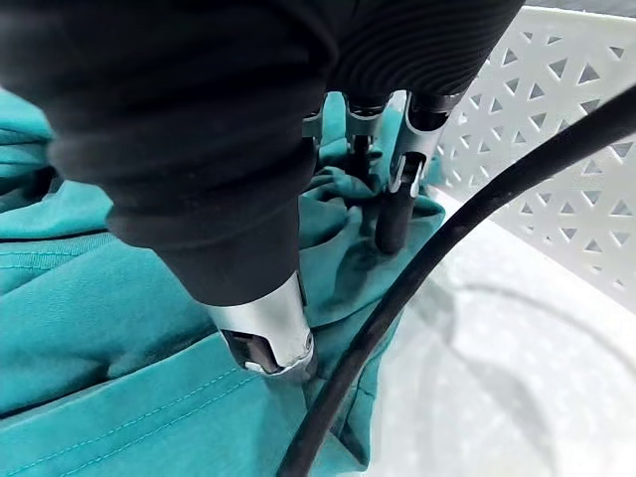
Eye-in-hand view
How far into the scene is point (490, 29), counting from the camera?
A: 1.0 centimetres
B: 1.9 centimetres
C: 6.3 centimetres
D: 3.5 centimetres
C: 6.3 centimetres
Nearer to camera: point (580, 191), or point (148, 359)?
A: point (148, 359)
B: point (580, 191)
A: point (148, 359)
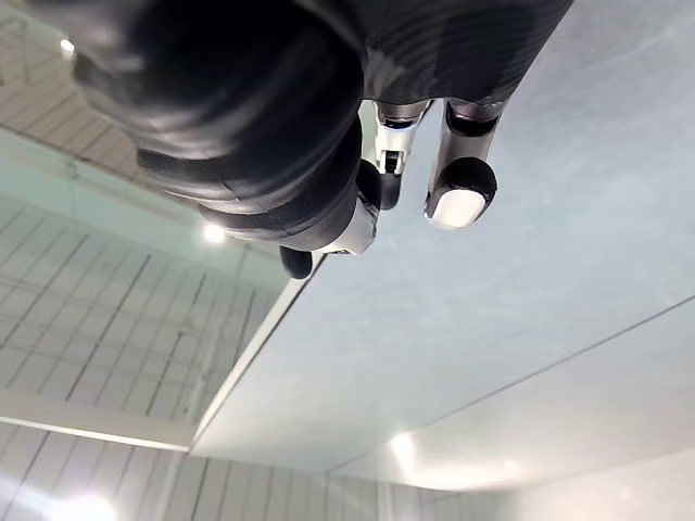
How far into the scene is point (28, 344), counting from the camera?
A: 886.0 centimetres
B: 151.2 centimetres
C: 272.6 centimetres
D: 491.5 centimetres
B: 151.2 centimetres
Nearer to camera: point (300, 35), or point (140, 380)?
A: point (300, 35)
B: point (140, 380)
A: point (300, 35)
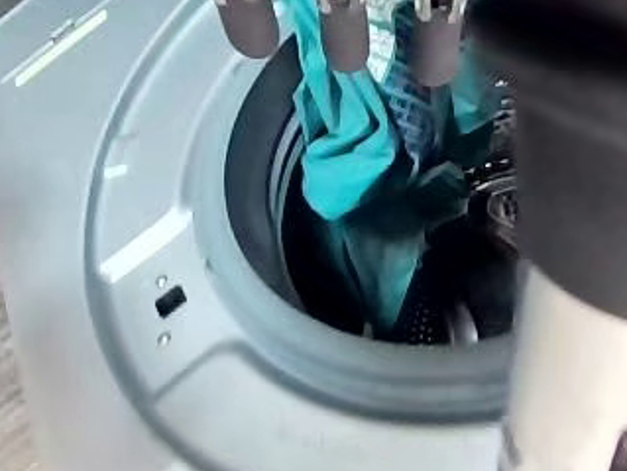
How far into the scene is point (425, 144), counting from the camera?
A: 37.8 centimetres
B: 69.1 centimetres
A: 37.8 centimetres
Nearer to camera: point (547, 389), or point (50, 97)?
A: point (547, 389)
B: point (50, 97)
A: point (547, 389)
